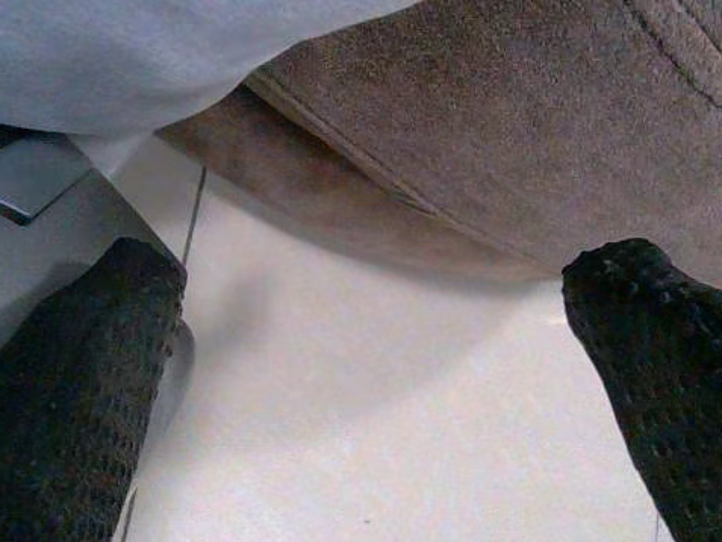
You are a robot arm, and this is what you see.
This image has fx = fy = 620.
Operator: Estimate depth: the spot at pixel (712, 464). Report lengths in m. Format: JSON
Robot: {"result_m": 0.071}
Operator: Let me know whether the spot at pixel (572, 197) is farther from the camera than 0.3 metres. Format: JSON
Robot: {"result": false}
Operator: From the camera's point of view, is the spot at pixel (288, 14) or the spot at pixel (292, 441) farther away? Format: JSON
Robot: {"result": "spot at pixel (292, 441)"}
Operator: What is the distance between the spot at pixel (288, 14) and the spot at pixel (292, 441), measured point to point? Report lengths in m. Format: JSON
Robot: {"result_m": 0.385}
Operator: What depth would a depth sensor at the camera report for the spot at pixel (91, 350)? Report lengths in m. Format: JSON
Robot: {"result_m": 0.069}
